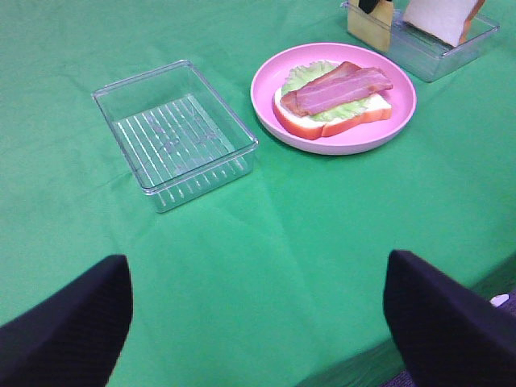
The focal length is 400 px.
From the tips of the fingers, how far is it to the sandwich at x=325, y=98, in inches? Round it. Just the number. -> 16
